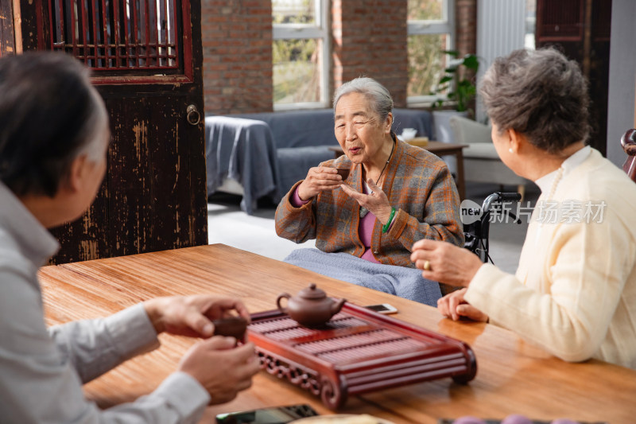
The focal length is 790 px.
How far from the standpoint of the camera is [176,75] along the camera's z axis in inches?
124

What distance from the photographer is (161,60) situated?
3.15 metres

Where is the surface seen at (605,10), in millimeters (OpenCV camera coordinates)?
(2861, -2002, 7840)

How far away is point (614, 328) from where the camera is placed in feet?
5.08

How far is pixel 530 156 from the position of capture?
1.61m

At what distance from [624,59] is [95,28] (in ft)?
14.0

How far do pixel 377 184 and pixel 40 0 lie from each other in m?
1.39

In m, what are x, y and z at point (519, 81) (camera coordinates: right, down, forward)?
(0.39, -0.25, 1.54)

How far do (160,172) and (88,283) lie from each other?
1.08 meters

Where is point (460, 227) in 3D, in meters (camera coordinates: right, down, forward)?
(0.47, 0.05, 2.60)

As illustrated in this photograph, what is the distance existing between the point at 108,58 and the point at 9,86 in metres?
2.11

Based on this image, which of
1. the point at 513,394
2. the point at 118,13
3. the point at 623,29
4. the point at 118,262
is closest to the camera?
the point at 513,394

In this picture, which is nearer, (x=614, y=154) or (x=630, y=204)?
(x=630, y=204)

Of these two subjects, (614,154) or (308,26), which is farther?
(308,26)

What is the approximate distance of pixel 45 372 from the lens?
97 centimetres

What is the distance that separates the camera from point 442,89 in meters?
9.32

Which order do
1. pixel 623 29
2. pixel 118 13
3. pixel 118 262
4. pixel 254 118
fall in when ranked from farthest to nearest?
pixel 254 118, pixel 623 29, pixel 118 13, pixel 118 262

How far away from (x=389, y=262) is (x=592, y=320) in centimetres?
124

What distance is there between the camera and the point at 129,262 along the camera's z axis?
245 centimetres

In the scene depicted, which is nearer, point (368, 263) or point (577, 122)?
point (577, 122)

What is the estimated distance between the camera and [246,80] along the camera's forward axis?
834 centimetres

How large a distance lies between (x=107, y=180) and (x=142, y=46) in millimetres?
542

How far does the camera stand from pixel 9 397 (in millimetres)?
946
